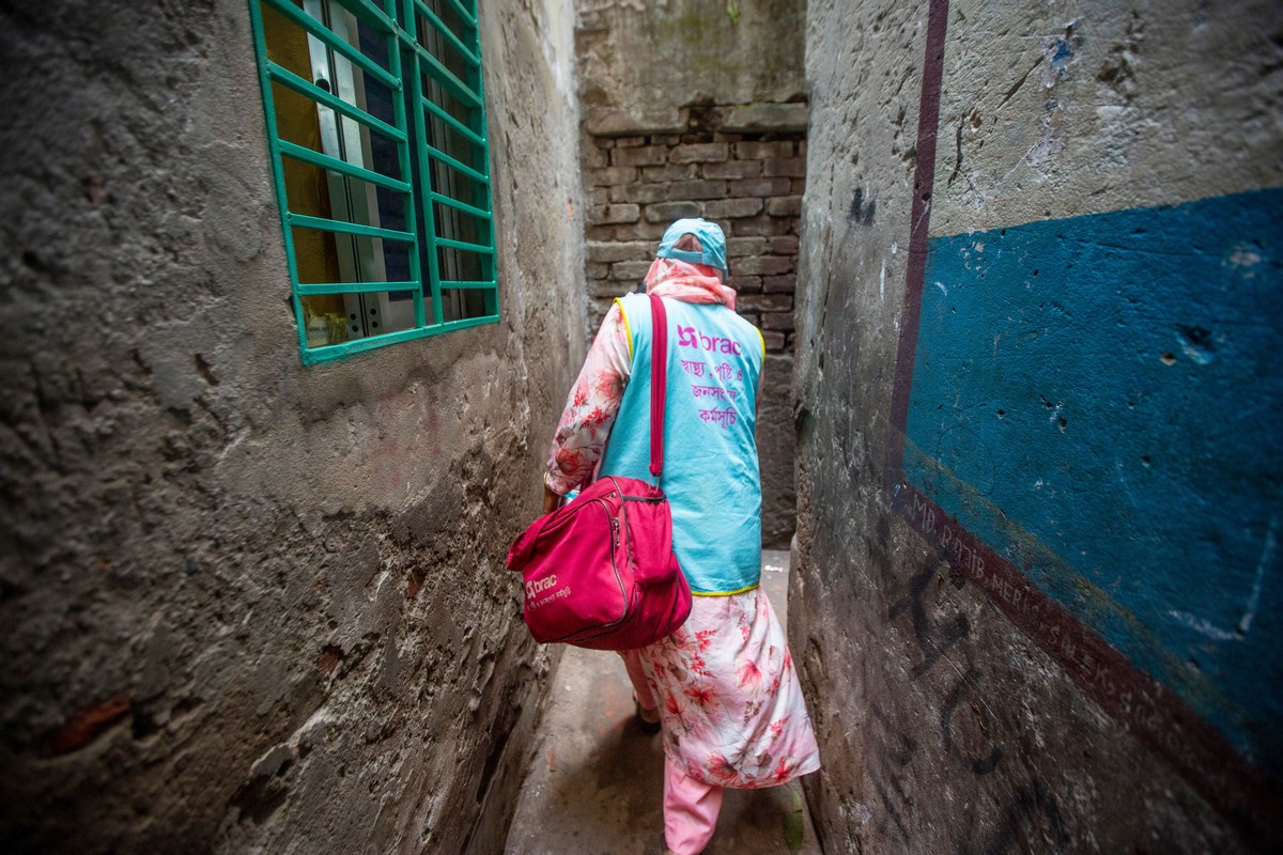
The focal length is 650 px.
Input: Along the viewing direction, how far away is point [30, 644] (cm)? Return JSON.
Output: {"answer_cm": 64.7}
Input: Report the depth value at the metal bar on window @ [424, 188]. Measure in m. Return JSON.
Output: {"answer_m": 1.303}
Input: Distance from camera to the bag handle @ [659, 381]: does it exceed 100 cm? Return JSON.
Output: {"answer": true}
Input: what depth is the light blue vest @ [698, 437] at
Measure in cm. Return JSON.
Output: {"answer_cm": 155.4}
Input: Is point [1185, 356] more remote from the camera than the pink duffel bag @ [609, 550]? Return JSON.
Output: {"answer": false}
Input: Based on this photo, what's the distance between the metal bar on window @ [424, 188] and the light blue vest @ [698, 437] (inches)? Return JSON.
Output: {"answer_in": 31.5}
